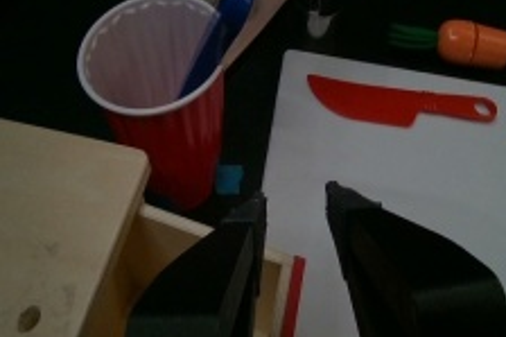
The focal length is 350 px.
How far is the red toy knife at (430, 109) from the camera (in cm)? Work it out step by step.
Real size: about 16.7 cm
Edges: (317, 95), (494, 118)
Size in the image = sqrt((494 - 317)^2 + (118 - 95)^2) = 178 px
Distance = focal length * real size / size in the image = 350 * 16.7 / 178 = 32.8 cm
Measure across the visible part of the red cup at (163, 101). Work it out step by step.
Real size: about 7.4 cm
Edges: (93, 101), (222, 101)
Size in the image = 222 - 93 = 129 px
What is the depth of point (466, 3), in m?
0.42
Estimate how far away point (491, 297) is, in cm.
7.2
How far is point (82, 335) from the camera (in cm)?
13.9
